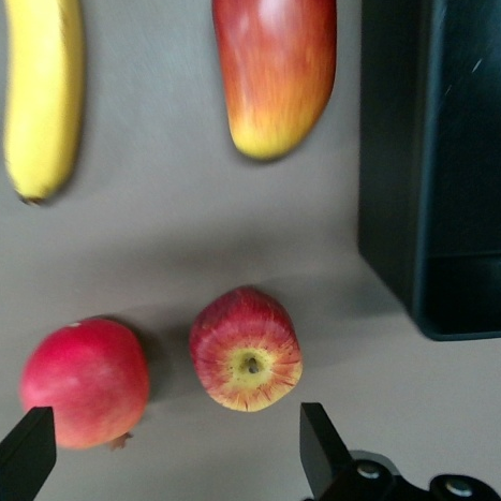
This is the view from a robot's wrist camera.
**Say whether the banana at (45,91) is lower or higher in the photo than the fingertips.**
Higher

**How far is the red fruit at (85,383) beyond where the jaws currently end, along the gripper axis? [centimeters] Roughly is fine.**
Approximately 7 cm

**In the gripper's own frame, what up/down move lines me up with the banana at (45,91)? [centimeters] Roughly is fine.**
Up 14 cm

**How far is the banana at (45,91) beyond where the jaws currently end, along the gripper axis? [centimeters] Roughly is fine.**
Approximately 7 cm

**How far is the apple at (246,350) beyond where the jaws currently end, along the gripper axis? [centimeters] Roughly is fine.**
Approximately 7 cm

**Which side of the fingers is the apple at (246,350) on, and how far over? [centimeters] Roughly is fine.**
Right 3 cm

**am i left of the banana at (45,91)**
No

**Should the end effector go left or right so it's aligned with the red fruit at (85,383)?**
Left

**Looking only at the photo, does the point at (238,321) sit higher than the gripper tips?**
Yes

